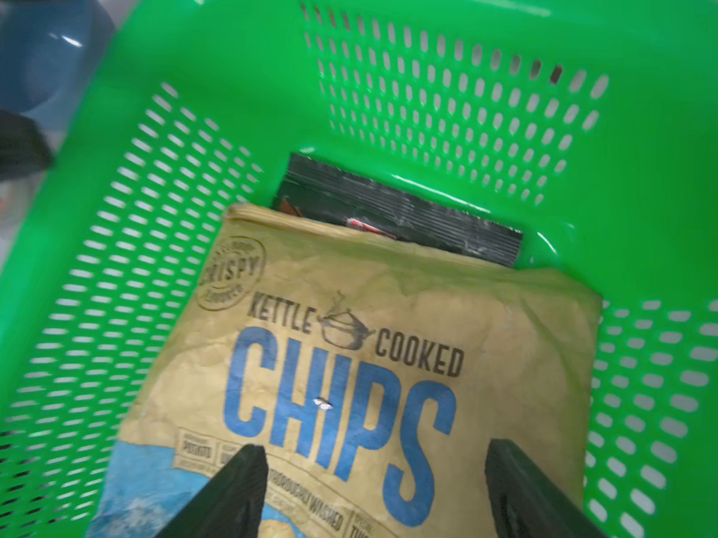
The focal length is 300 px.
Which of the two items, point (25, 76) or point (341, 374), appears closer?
point (341, 374)

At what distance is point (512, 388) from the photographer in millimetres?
142

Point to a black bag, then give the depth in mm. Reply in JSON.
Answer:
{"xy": [408, 214], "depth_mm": 194}

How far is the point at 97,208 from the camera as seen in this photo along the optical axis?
0.505 ft

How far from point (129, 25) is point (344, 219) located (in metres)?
0.14

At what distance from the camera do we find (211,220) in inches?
7.92

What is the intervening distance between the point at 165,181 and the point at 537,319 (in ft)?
0.70

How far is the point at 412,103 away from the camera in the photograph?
0.497 feet

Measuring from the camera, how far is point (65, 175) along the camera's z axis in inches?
5.54

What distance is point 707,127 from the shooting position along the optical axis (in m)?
0.10

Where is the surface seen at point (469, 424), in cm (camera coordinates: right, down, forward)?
(5.1, 6.8, 13.9)

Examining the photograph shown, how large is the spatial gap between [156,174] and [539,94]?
192 millimetres

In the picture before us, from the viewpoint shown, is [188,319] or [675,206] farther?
[188,319]

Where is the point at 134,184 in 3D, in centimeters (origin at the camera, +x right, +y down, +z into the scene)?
(-12.2, -4.2, 16.4)

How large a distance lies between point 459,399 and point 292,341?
0.09 meters

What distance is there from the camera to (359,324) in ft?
0.50

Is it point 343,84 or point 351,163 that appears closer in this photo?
point 343,84

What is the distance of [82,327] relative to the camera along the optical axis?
16.3cm
